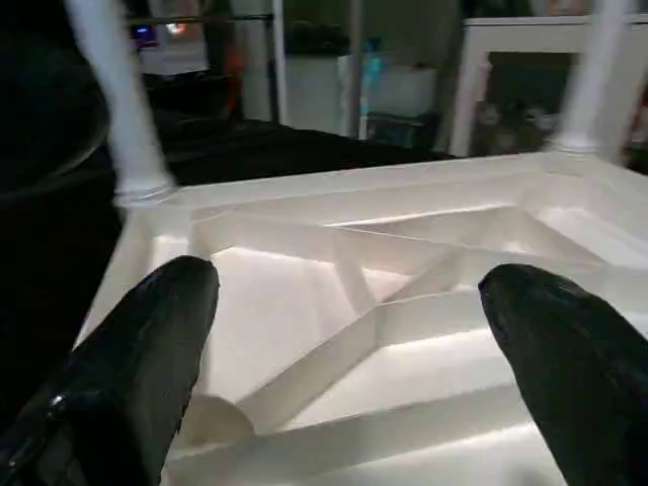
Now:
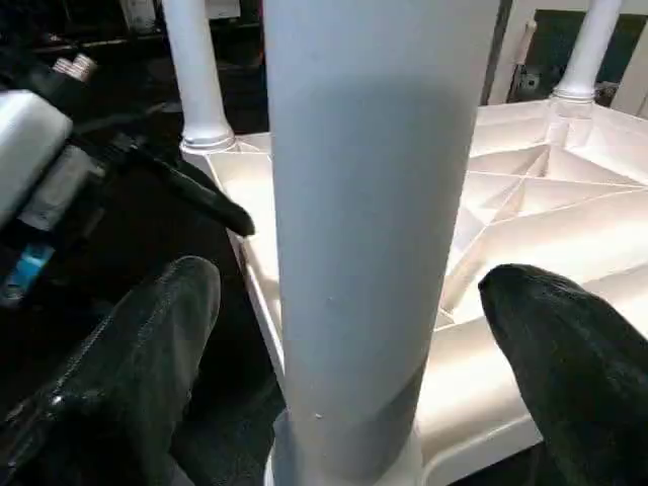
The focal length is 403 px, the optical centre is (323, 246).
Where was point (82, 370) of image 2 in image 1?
on the gripper
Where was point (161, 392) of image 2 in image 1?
on the gripper
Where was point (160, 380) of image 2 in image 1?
on the gripper
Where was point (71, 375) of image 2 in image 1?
on the gripper
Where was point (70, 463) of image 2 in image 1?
on the gripper
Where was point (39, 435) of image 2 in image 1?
on the gripper
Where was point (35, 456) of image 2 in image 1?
on the gripper
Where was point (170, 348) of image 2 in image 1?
on the gripper
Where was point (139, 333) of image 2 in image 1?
on the gripper
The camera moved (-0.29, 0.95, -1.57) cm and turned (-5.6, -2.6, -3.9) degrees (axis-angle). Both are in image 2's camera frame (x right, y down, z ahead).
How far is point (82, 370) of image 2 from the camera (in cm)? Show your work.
In image 1: it moves with the camera, so can't triangulate
Estimated depth ~ 6.2 cm
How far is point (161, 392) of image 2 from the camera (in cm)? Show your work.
In image 1: it moves with the camera, so can't triangulate
Estimated depth ~ 7.2 cm
